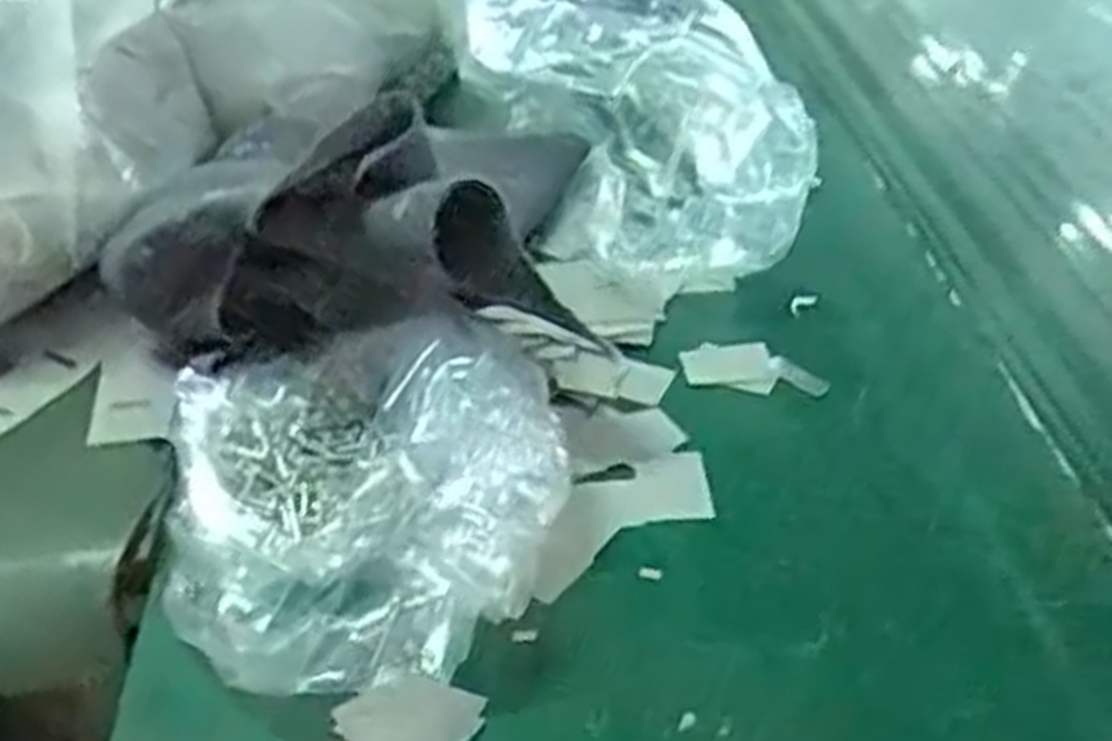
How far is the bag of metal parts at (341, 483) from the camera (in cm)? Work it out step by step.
Endpoints: (174, 501), (565, 498)
Actual size ≈ 11.4 cm
Size in pixels = √((565 - 174)² + (501 - 498)²) = 391 px
Focal length ≈ 1220 px
Distance from the camera = focal length · actual size / size in pixels = 1220 · 11.4 / 391 = 35.6 cm
